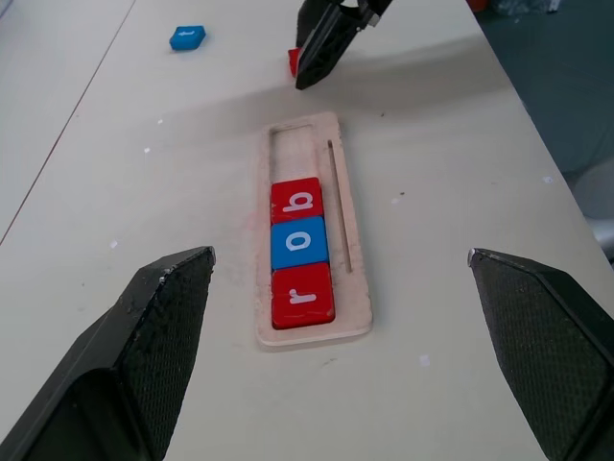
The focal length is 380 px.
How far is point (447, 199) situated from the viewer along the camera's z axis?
219 mm

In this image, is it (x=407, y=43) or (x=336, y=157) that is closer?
(x=336, y=157)

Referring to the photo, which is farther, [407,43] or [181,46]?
[181,46]

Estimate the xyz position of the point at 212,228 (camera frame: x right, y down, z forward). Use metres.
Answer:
(-0.060, -0.004, 0.240)

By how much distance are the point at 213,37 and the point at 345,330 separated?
1.132ft

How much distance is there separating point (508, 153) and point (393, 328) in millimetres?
135

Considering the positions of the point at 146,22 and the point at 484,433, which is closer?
the point at 484,433

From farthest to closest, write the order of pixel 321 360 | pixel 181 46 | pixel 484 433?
1. pixel 181 46
2. pixel 321 360
3. pixel 484 433

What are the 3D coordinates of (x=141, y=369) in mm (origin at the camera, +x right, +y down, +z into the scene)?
(-28, 23, 64)

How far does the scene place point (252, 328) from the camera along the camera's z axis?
195 mm

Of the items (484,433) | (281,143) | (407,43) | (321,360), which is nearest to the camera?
(484,433)

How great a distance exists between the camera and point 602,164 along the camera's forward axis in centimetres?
34.2

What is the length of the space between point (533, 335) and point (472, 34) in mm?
313

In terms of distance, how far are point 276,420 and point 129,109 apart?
0.984 feet

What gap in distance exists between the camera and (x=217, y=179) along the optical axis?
26.5 centimetres

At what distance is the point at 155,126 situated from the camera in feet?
1.035

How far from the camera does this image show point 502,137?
0.778 feet

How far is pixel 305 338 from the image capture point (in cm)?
18.4

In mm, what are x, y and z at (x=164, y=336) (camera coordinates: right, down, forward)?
(-27, 20, 72)

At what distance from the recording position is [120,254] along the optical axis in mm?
241

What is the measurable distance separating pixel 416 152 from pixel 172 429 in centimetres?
21.7

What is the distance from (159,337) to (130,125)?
1.000ft

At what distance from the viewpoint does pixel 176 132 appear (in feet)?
1.003
